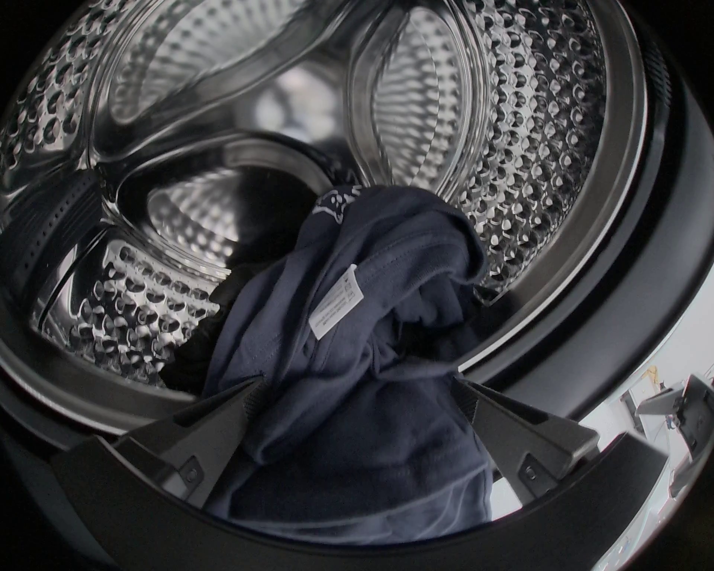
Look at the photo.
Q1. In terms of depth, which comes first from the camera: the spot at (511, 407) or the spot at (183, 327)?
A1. The spot at (511, 407)

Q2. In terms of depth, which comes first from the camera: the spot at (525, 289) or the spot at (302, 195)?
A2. The spot at (525, 289)

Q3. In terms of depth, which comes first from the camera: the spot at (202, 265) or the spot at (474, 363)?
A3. The spot at (474, 363)

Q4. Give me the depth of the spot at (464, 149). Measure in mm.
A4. 236 mm

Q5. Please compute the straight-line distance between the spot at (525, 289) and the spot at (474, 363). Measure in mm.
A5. 68 mm

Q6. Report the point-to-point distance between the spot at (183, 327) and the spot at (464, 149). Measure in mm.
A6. 447 mm

